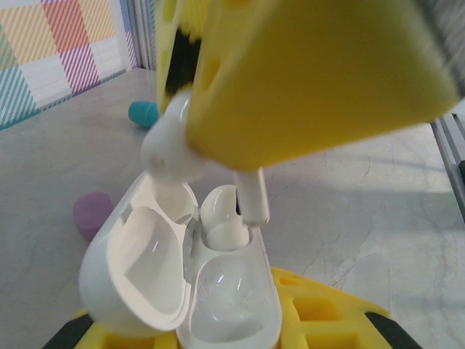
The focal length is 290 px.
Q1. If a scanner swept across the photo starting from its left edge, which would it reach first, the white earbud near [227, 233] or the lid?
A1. The lid.

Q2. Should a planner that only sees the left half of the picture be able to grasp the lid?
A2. Yes.

